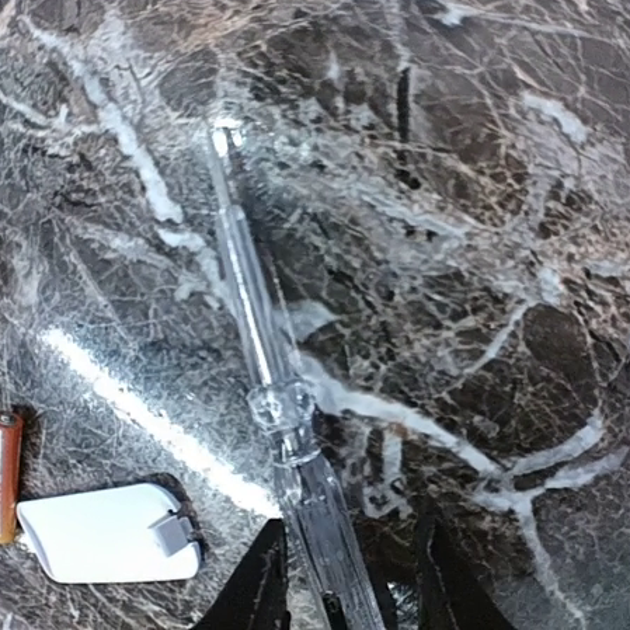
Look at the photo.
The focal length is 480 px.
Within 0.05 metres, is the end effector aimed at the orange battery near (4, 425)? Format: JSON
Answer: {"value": false}
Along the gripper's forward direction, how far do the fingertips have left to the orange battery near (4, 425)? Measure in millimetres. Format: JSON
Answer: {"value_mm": 15}
